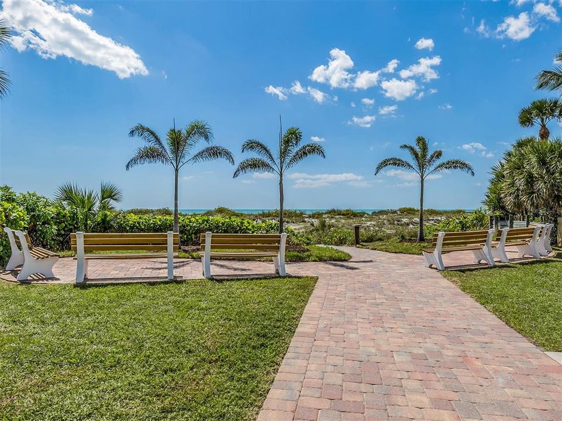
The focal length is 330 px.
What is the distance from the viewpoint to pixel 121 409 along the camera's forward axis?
7.86 ft

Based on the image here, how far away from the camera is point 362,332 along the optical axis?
401cm

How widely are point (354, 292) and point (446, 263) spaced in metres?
4.37

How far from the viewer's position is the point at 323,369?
3064 mm

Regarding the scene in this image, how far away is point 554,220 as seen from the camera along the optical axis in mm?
15070

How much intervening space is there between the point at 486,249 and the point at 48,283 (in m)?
9.69

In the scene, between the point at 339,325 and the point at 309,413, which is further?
the point at 339,325

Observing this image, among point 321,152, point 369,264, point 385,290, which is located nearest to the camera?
point 385,290

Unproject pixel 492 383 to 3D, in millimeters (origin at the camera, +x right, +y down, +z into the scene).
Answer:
(1804, 1472, 2850)

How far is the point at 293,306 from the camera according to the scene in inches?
190

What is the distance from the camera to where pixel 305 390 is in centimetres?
271

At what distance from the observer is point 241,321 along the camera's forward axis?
409 cm

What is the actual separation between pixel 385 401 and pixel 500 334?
7.47ft

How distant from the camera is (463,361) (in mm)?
3258

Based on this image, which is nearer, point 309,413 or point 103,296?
point 309,413

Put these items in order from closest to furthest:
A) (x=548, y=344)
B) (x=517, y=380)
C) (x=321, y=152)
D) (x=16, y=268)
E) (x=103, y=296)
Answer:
(x=517, y=380) < (x=548, y=344) < (x=103, y=296) < (x=16, y=268) < (x=321, y=152)

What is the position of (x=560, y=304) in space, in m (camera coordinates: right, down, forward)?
(4.22, 1.42, 5.05)

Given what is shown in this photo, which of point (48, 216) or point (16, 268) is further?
point (48, 216)

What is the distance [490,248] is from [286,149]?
8175mm

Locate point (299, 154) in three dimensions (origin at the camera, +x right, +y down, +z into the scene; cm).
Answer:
(76, -235, 1393)

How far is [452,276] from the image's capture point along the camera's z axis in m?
7.19

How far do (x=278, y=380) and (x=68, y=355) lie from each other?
6.60ft

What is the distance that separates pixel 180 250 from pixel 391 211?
123 ft
